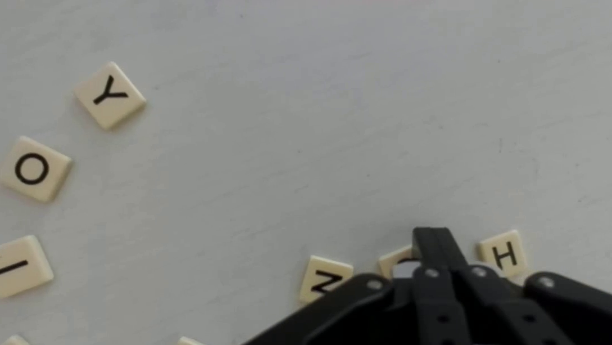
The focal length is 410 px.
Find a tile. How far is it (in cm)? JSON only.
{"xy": [36, 166], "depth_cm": 15.1}
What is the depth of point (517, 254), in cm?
18.7
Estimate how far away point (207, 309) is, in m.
0.167
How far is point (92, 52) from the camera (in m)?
0.156
